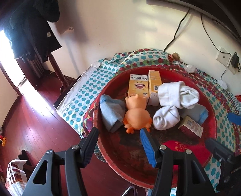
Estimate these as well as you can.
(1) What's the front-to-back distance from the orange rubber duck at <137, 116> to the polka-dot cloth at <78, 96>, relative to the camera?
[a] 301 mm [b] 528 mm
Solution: [a]
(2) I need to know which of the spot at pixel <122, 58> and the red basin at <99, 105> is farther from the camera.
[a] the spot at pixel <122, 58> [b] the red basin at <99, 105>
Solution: [a]
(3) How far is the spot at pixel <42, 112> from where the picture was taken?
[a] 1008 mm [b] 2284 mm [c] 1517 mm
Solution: [a]
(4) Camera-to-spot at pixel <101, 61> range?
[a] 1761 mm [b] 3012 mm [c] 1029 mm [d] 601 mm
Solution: [d]
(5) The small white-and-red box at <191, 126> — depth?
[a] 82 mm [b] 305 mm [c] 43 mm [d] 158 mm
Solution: [d]
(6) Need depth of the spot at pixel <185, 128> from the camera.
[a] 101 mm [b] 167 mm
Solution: [b]
